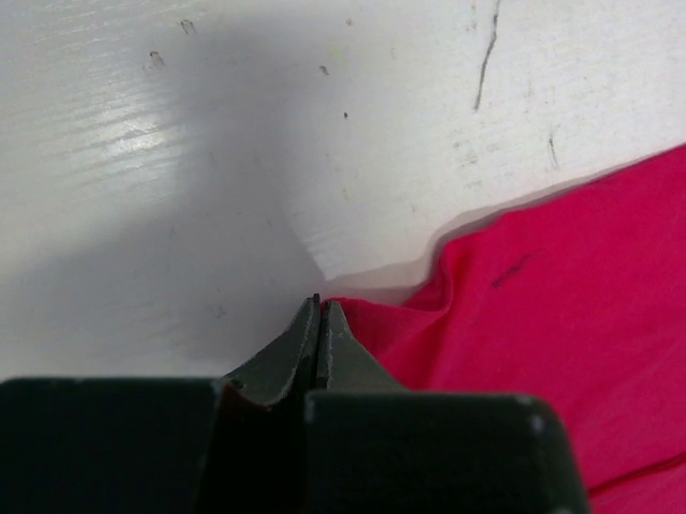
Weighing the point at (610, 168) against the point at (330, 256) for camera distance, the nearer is the point at (330, 256).
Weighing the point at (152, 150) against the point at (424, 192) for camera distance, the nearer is the point at (152, 150).
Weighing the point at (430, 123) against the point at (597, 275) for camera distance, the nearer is the point at (430, 123).
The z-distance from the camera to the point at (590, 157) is 0.17m.
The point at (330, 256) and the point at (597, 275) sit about 0.13m from each other.
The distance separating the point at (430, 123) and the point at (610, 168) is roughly 0.09m.
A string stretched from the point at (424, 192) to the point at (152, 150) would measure 0.09m.
